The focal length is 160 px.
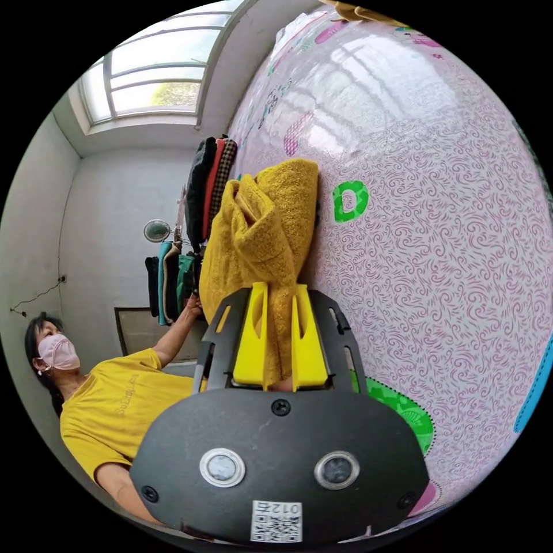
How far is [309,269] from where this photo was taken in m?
0.176
